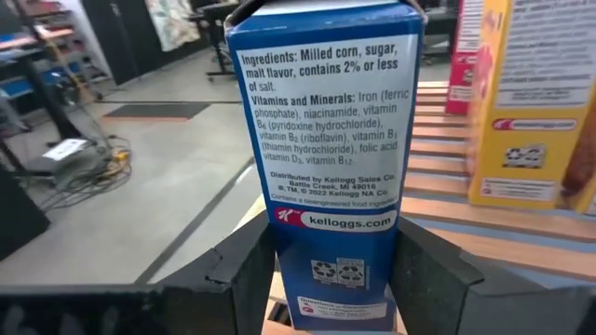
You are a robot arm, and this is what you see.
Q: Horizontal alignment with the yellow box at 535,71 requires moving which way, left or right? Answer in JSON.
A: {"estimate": "right"}
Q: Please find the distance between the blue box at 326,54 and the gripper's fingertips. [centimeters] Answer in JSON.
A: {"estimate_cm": 6.5}
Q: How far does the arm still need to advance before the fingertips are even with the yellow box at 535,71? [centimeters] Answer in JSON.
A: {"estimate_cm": 5.1}
